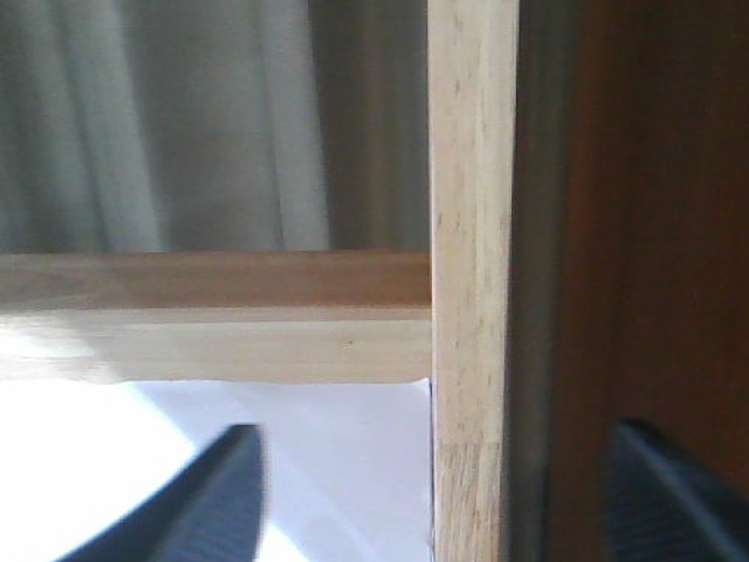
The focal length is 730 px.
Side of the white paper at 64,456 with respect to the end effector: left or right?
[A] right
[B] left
B
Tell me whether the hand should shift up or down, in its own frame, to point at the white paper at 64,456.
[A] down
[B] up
A
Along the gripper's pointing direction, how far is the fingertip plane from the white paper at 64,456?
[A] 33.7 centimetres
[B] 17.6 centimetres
B
